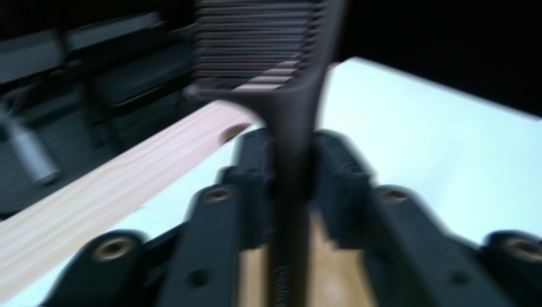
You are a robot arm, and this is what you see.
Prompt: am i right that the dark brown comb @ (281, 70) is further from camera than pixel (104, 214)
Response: nope

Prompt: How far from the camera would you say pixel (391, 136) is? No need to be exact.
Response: 321 millimeters

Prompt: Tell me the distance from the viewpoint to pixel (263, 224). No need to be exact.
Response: 84 millimeters

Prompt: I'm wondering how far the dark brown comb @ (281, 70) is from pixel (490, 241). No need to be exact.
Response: 76 millimeters

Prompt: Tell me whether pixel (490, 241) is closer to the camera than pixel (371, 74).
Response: yep

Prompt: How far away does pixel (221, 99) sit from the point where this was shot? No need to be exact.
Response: 100 millimeters

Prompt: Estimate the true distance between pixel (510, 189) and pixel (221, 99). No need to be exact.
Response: 307 millimeters

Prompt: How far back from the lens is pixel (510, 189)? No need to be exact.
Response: 268 millimeters

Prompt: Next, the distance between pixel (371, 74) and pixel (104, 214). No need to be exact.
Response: 396 millimeters

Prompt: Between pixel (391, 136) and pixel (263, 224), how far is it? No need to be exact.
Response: 279 millimeters

